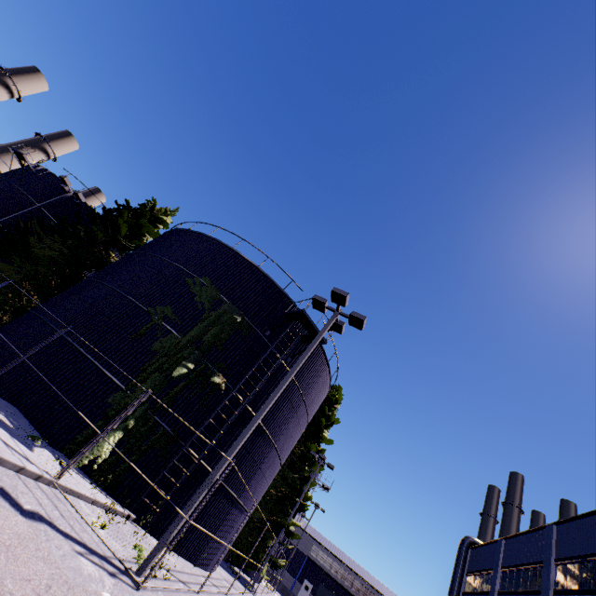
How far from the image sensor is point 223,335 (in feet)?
49.9

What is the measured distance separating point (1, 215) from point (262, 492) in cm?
2866

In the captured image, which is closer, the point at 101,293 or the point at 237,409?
the point at 237,409

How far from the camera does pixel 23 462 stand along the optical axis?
7.06 meters

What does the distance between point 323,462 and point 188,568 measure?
16.3m

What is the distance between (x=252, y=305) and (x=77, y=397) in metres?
8.65

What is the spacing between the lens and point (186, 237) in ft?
62.7

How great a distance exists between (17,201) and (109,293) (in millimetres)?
18055

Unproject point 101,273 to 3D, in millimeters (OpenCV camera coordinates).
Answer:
(-11639, -1458, 17609)

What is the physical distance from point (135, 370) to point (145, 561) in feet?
25.0

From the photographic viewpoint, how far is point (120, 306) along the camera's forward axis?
14.7 metres

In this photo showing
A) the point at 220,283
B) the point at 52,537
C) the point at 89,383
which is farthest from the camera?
the point at 220,283

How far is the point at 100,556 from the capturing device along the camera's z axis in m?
6.54

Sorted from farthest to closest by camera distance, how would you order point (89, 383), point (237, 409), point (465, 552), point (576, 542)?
point (465, 552) > point (576, 542) > point (237, 409) > point (89, 383)

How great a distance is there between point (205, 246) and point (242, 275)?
318 cm

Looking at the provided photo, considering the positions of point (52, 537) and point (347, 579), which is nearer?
point (52, 537)

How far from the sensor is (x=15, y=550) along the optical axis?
4.69m

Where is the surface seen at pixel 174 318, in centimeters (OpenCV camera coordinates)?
(-614, 104, 1482)

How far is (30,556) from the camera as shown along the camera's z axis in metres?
4.86

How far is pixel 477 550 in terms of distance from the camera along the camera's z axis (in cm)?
3153

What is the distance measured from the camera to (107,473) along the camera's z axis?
37.0 feet

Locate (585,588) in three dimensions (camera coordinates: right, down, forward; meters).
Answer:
(16.72, 16.88, 17.34)

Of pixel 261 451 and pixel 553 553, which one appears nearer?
pixel 261 451
